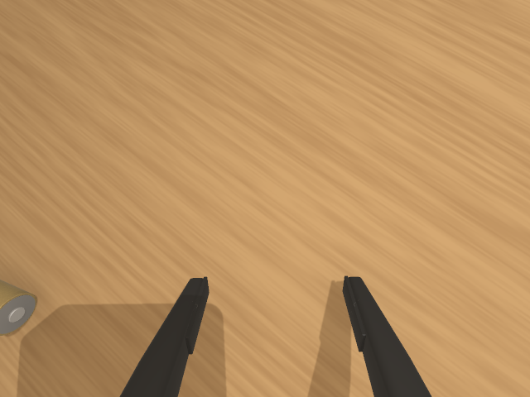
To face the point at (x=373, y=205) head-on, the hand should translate 5.0 cm to the right and 2.4 cm up.
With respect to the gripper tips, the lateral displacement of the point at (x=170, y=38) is 6.5 cm to the left.
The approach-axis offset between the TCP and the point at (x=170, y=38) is 11.1 cm.
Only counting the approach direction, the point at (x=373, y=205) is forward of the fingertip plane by 3.0 cm.
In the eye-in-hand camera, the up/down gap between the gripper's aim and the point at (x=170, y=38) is 10.0 cm up.
